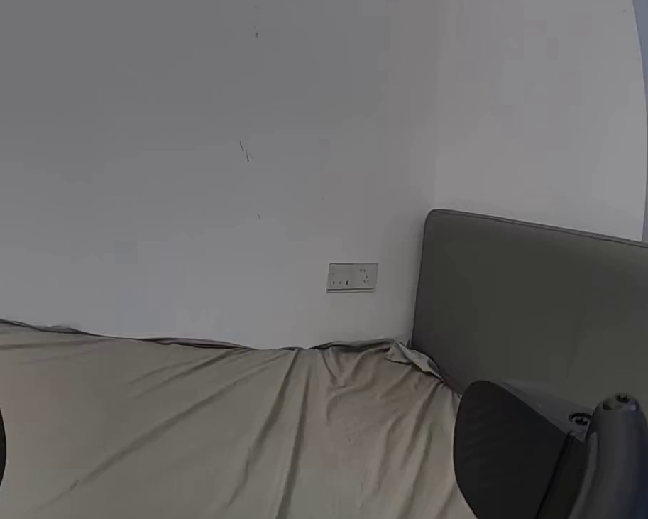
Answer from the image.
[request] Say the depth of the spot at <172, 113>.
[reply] About 1139mm
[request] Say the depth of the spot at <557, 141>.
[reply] About 864mm
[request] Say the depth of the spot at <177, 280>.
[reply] About 1254mm
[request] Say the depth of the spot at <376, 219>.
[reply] About 1387mm
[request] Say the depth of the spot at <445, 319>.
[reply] About 1256mm
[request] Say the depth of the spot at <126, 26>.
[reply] About 1033mm
